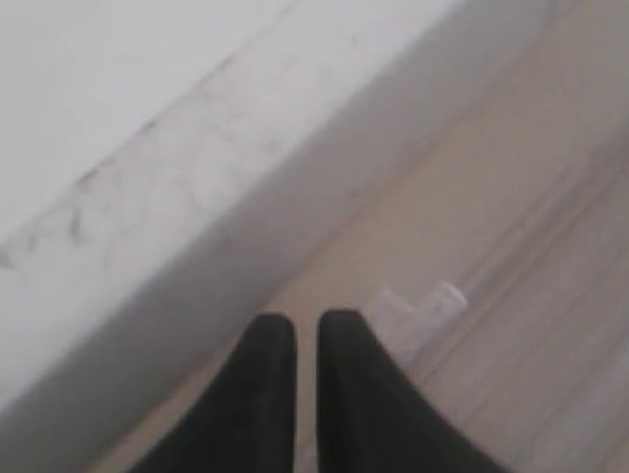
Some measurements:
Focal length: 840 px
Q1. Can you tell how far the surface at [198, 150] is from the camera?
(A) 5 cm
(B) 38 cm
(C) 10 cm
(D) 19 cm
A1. C

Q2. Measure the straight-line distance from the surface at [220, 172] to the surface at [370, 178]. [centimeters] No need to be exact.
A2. 2 cm

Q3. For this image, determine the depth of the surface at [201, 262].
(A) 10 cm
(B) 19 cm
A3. A

